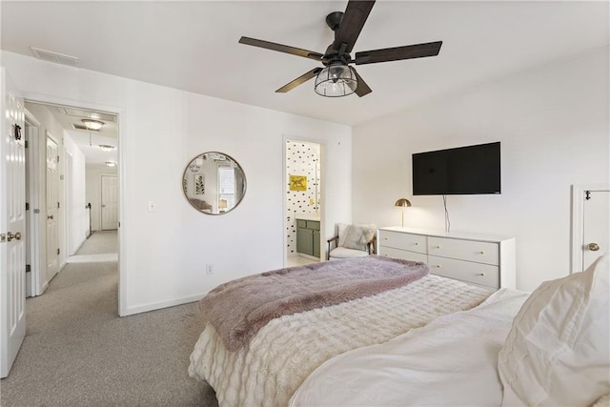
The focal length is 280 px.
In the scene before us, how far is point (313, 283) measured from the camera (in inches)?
70.2

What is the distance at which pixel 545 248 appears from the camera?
2.66 m

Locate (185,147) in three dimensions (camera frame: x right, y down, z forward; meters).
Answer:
(-1.39, -0.65, 3.20)

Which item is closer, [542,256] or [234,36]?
[234,36]

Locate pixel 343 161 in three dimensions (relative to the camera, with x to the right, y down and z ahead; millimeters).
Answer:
(658, -715, 4707)

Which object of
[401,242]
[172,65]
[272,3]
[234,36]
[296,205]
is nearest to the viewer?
[272,3]

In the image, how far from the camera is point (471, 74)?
282cm

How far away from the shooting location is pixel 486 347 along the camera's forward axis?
0.88 meters

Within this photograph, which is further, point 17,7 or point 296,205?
point 296,205

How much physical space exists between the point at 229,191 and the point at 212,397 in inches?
90.9

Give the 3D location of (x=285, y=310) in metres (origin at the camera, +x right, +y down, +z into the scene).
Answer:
(-0.09, 0.52, 1.34)

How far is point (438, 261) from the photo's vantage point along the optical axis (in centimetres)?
301

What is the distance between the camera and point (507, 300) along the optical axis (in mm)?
1378

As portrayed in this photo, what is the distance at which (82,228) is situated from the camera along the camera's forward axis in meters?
7.40

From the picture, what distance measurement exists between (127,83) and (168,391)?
2849mm

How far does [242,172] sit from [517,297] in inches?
119

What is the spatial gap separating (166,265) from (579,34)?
170 inches

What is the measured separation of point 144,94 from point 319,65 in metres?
1.90

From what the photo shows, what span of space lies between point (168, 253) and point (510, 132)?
3915 mm

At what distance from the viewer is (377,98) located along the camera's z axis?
3.43 meters

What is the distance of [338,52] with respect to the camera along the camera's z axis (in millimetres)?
1788

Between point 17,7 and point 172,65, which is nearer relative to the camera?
point 17,7

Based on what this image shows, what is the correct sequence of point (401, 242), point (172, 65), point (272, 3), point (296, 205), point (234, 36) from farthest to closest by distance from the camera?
1. point (296, 205)
2. point (401, 242)
3. point (172, 65)
4. point (234, 36)
5. point (272, 3)
